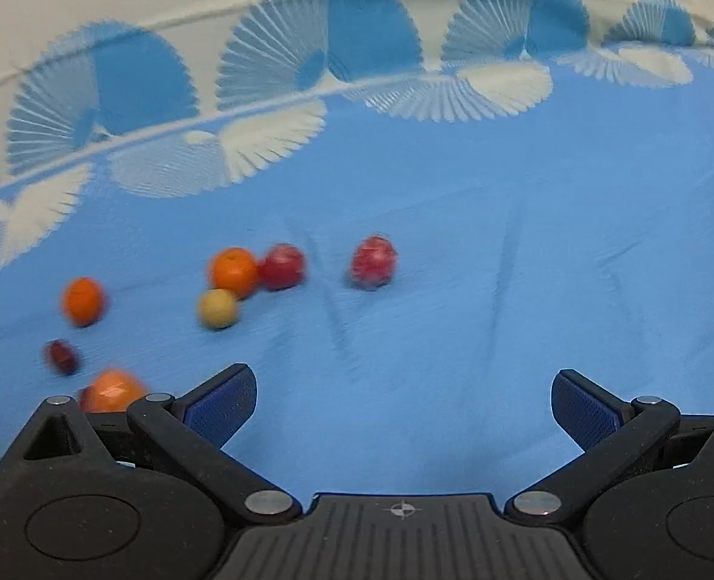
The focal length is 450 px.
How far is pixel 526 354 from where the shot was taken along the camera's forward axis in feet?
0.774

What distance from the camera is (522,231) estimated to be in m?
0.309

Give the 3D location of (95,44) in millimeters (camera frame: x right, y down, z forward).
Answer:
(-327, -287, 428)

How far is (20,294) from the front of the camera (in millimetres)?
350

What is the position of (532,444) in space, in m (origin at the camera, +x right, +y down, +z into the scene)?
(0.082, 0.075, 0.198)

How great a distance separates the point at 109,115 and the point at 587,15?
70.1 cm

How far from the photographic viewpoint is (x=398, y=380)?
238 mm

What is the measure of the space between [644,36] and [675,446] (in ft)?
2.640

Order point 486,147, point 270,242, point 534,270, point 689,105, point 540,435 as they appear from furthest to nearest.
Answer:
point 689,105 → point 486,147 → point 270,242 → point 534,270 → point 540,435

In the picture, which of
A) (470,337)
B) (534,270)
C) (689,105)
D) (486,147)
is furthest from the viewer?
(689,105)

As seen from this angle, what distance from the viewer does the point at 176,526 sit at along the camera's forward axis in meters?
0.053

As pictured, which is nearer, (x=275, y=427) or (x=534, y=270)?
(x=275, y=427)

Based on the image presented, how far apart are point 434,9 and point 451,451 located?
546 mm

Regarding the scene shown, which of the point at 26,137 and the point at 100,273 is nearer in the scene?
the point at 100,273

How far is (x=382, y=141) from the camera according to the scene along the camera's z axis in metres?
0.430

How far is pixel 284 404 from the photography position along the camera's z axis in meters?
0.238

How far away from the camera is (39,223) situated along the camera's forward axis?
0.429 meters

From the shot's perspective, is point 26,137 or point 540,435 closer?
point 540,435

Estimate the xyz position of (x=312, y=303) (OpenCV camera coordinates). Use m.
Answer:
(-0.029, 0.009, 0.290)

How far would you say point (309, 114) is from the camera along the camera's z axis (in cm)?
49.9

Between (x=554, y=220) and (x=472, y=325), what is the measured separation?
4.76 inches

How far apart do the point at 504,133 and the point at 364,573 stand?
43.8cm

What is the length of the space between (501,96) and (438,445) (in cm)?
42.1
